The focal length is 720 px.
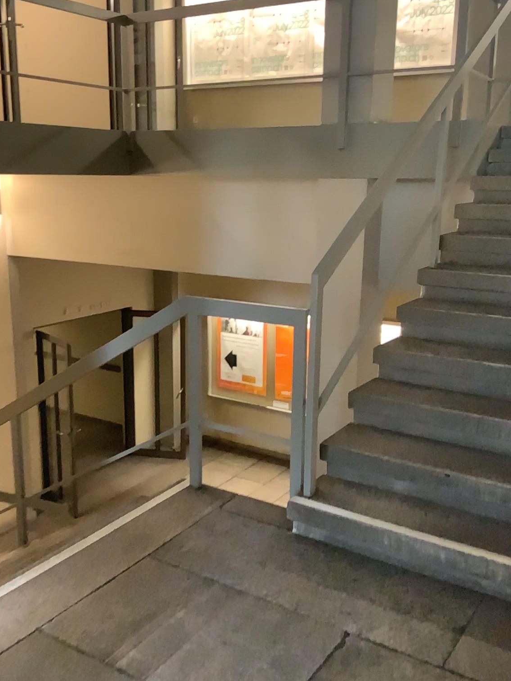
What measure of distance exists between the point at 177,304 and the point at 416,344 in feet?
4.01

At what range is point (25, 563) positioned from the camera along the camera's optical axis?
270 cm

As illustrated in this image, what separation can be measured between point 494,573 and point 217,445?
1.40 meters

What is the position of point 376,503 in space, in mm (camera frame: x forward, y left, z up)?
(2947, -490, -661)

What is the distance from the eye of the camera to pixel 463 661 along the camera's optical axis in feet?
7.37

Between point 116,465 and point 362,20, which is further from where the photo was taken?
point 362,20

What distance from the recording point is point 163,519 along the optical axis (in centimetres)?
310

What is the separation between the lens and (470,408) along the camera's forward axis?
3.24 m

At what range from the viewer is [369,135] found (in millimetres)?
4966

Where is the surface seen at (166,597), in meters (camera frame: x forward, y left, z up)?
(2.55, 0.31, -0.91)

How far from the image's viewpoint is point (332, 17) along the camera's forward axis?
4.96m

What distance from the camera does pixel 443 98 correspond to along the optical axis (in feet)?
13.2

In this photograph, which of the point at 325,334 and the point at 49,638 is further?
the point at 325,334

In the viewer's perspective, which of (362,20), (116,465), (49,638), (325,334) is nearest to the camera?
(49,638)

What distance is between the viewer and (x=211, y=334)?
131 inches

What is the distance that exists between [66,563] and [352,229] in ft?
5.86

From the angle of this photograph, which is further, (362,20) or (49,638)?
(362,20)

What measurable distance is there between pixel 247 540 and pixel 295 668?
31.0 inches

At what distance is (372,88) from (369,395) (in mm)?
2458

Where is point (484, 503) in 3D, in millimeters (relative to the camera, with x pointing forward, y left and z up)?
(2857, -896, -638)

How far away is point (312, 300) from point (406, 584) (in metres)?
1.16

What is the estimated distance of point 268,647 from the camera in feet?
7.52

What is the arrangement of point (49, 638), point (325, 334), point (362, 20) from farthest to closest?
point (362, 20) > point (325, 334) > point (49, 638)
